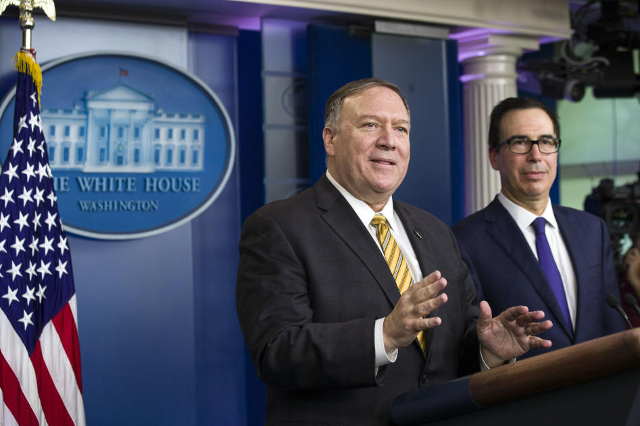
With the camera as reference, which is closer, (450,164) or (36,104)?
(36,104)

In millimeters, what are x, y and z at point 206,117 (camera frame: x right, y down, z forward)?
(-597, -501, 3430)

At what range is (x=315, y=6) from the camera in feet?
11.3

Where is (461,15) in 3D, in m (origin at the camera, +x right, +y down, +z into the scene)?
(0.84, -1.17, 3.86)

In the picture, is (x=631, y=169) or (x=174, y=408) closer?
(x=174, y=408)

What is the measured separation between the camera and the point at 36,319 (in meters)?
2.47

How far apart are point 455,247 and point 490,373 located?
2.58 ft

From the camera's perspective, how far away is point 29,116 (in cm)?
254

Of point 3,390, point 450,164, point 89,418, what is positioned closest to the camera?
point 3,390

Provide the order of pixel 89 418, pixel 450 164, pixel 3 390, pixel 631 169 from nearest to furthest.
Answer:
pixel 3 390 < pixel 89 418 < pixel 450 164 < pixel 631 169

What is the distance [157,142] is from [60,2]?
795 mm

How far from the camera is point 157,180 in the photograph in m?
3.32

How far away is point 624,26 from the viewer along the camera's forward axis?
4862 mm

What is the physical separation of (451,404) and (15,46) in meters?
2.76

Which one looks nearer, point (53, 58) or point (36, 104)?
point (36, 104)

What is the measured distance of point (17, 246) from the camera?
2.43 metres

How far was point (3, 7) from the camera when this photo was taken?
2.49m

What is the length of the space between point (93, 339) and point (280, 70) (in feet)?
5.69

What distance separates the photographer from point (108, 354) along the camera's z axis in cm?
319

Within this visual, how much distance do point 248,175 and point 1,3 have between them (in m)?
1.59

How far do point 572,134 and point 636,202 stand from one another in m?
2.88

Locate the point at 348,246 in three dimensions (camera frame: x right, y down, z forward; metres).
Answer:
(0.07, 0.08, 1.55)

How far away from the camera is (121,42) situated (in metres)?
3.30
